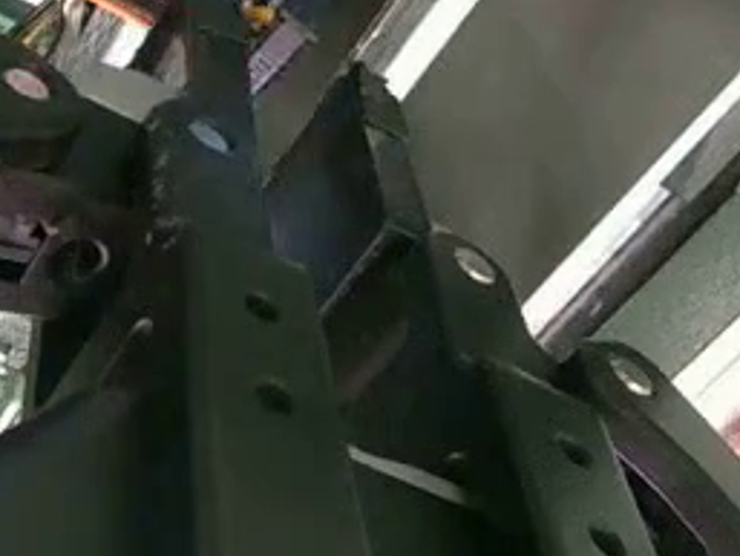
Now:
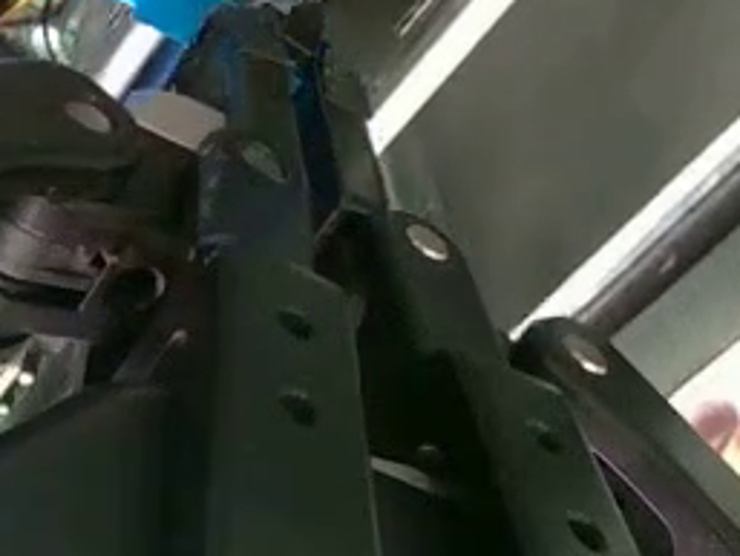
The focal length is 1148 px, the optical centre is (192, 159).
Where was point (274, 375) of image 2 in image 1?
on the gripper
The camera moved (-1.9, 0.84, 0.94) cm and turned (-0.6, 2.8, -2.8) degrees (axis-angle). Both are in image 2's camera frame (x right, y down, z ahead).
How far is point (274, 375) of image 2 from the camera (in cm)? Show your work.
Match in image 1: it moves with the camera, so can't triangulate
Depth by eye ≈ 8.3 cm
